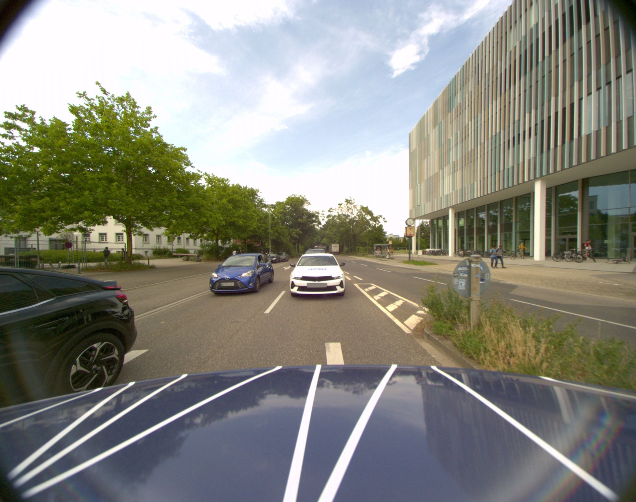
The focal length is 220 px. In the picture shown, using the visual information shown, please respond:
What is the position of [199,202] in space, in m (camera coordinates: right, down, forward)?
(-8.64, -3.68, 16.05)

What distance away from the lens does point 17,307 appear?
197cm

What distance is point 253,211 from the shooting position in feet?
97.6

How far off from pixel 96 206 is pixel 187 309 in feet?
36.6

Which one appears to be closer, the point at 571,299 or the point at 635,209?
the point at 571,299

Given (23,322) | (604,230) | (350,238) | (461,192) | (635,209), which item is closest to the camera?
(23,322)

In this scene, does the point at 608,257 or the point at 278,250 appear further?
the point at 278,250

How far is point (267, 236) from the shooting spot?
37917 millimetres

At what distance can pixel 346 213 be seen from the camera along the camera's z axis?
6575 centimetres

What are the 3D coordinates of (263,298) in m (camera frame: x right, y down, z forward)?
(-2.00, 1.61, 7.96)

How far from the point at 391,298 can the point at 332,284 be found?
2054 mm

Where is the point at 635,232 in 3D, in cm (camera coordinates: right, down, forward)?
(2743, -181, 1939)

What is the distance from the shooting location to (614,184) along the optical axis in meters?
23.7

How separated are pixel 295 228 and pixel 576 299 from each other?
165 ft

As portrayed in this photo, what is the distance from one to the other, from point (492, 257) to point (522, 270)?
1.90 m

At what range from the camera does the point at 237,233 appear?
28165mm

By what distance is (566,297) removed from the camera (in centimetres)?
794

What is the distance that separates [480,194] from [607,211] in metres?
10.9

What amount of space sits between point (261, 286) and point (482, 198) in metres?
33.4

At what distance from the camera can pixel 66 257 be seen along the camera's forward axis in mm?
24092

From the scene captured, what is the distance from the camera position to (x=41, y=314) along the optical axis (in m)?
2.10

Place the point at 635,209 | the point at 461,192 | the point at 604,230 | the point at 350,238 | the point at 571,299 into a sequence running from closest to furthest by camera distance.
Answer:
the point at 571,299, the point at 635,209, the point at 604,230, the point at 461,192, the point at 350,238

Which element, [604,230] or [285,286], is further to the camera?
[604,230]
